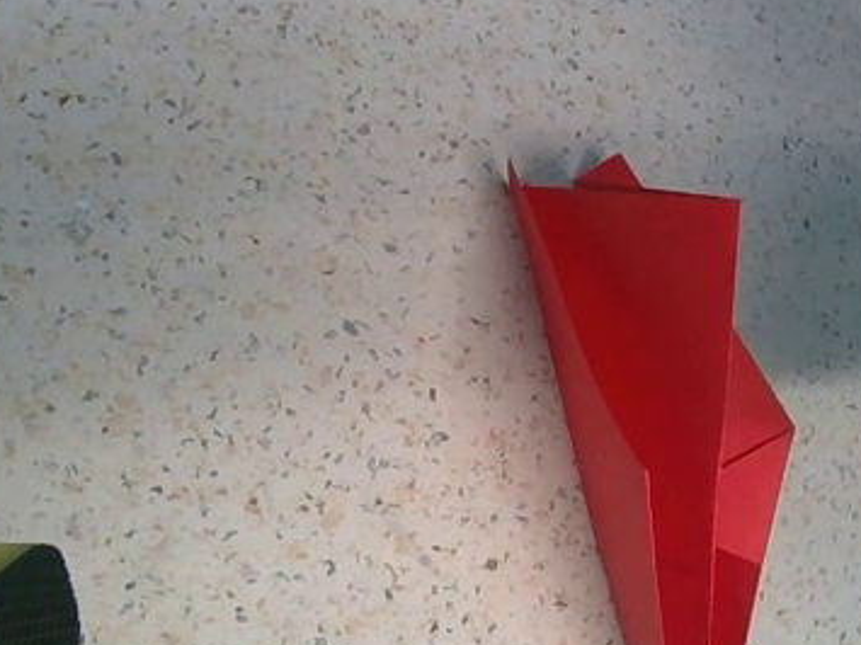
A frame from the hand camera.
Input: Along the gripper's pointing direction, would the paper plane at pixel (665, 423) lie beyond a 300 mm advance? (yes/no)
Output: no
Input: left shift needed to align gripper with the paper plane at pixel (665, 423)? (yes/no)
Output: no
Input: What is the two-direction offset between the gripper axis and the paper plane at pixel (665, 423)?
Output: right: 47 mm, then down: 78 mm
